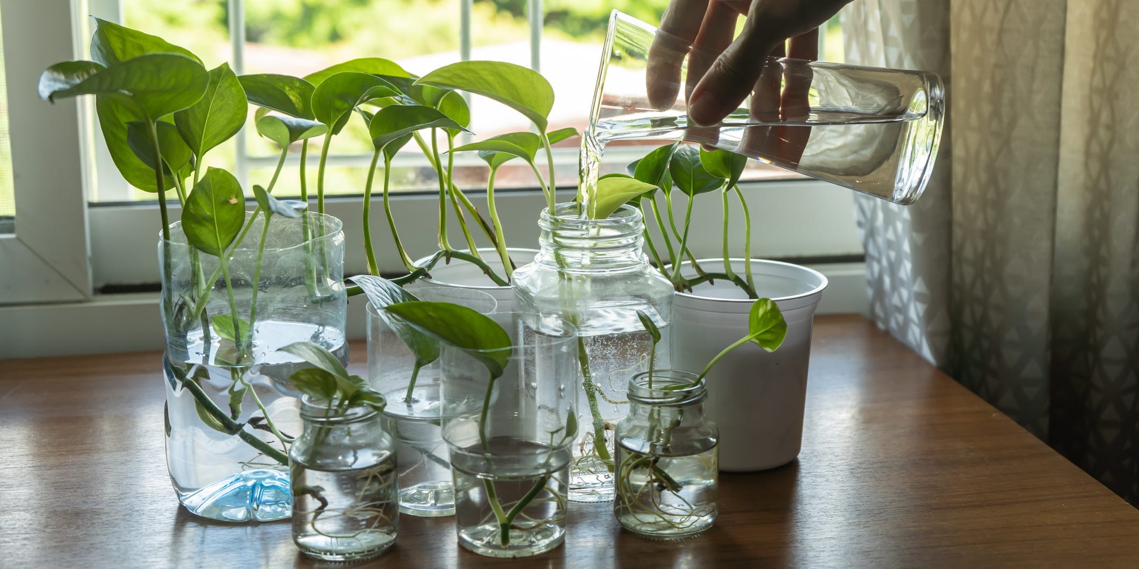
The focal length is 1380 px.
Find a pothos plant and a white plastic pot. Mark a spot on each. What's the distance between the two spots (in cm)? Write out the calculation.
Pothos plant: pixel (494, 363), depth ≈ 61.8 cm
White plastic pot: pixel (749, 370), depth ≈ 73.1 cm
Offset in the image plane ≈ 12.9 cm
Depth offset = 73.1 - 61.8 = 11.3 cm
Total distance = sqrt(offset in the image plane^2 + depth offset^2) = sqrt(12.9^2 + 11.3^2) = 17.1 cm
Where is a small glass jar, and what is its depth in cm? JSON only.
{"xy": [603, 322], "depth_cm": 68.8}
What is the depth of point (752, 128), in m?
0.705
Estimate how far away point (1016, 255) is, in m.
0.892
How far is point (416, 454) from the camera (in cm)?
68.8
